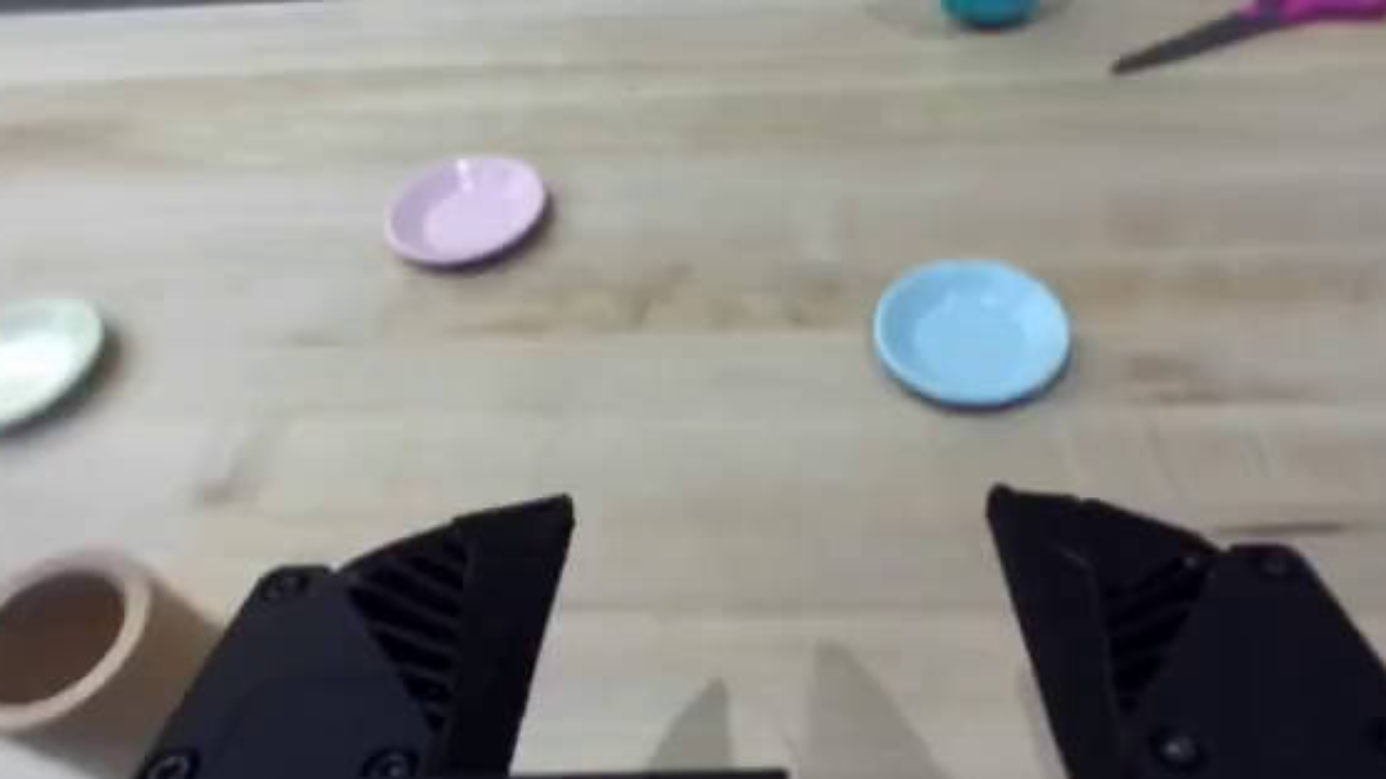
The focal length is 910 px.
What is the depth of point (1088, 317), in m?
0.390
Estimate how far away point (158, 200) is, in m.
0.490
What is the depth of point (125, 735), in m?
0.269
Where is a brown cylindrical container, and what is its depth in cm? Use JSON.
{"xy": [133, 630], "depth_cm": 27.0}
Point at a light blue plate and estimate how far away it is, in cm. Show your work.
Position in the image: (969, 322)
Endpoints: (874, 334), (1068, 334)
Size in pixels = 1068 - 874 = 194 px
True size ~ 7.9 cm
Distance from the camera = focal length * true size / size in pixels = 910 * 7.9 / 194 = 37.1 cm
